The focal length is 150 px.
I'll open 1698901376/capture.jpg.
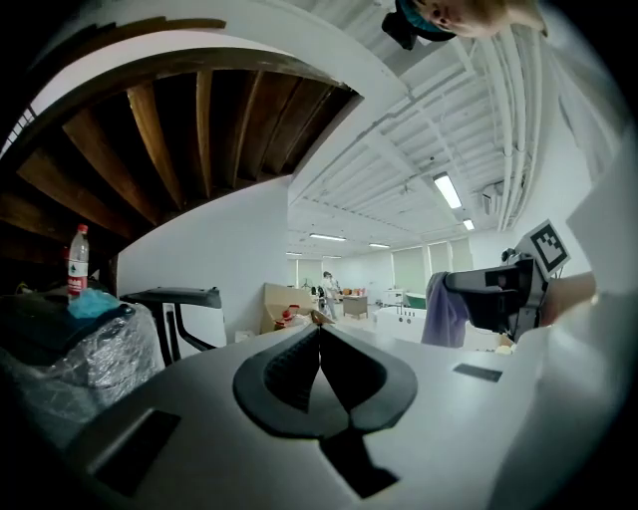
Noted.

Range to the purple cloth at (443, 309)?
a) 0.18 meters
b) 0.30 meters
a
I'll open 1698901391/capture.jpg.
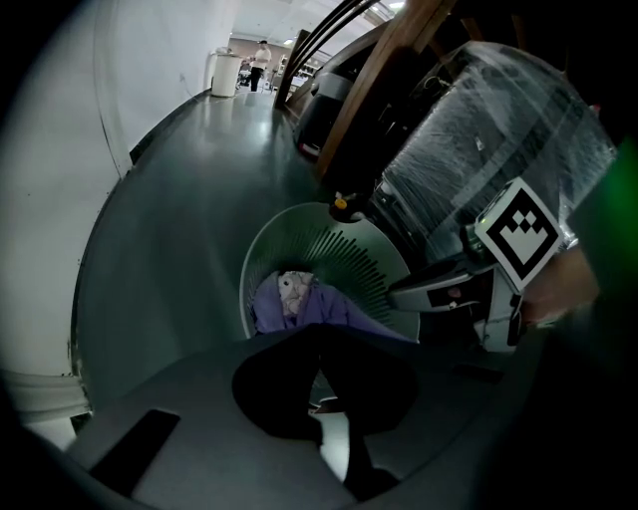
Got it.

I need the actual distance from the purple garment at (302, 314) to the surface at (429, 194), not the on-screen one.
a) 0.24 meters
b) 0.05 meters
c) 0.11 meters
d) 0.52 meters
d
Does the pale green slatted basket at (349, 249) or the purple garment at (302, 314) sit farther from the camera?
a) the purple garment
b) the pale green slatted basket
b
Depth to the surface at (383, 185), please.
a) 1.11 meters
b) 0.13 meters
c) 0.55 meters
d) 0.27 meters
c
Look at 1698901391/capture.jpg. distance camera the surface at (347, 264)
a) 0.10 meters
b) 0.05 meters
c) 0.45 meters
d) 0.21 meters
c
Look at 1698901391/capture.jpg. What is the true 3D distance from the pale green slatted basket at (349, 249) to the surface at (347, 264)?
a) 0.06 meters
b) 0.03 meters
a
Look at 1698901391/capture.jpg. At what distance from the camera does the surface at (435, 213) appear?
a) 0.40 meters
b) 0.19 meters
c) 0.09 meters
a
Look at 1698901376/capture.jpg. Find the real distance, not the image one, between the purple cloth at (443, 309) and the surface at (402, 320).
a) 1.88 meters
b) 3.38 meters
b
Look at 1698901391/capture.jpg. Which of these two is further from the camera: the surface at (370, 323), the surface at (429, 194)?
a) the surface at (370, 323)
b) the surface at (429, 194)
b
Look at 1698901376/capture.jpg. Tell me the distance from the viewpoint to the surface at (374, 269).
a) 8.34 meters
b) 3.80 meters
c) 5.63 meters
c
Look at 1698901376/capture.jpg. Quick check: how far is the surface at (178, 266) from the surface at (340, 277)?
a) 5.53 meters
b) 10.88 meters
a
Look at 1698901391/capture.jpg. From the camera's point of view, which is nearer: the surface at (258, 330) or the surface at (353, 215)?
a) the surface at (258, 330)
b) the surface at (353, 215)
a
